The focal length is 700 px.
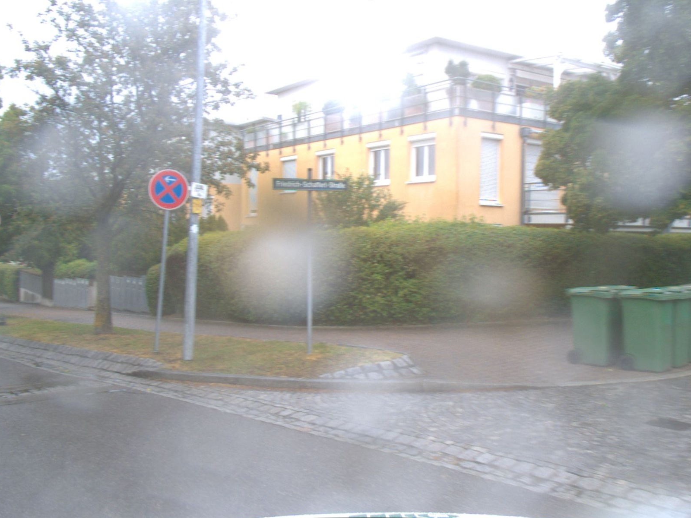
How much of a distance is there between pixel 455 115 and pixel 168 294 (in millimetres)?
10619

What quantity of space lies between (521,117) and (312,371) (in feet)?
52.2

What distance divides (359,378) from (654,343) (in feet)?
13.5

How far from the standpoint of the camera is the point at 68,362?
11899 mm

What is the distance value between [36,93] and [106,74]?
294 centimetres

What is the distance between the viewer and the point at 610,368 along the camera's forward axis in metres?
9.55

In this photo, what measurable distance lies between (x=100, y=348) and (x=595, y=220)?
29.3 feet

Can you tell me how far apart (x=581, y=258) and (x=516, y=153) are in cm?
813

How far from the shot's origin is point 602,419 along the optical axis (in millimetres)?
6397

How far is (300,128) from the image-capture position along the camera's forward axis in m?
28.8

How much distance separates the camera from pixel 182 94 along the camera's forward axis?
1398 cm

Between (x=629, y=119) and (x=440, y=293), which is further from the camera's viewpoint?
(x=440, y=293)

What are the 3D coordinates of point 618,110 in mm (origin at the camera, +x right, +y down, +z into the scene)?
(4640, -2401, 11698)

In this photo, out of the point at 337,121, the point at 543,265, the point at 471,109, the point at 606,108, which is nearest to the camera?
the point at 606,108

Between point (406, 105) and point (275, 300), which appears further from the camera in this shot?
point (406, 105)

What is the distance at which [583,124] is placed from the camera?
1312cm

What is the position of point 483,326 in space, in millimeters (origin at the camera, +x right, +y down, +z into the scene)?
(2854, 1321, 14323)

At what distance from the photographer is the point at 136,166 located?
41.1 ft

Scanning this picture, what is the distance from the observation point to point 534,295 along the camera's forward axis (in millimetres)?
14752

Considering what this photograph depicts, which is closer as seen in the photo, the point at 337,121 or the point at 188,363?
the point at 188,363

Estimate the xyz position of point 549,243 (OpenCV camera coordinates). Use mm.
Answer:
(4395, -314, 14870)

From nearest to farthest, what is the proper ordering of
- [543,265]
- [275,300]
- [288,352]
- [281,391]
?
[281,391] → [288,352] → [543,265] → [275,300]

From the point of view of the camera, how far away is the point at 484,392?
25.9ft
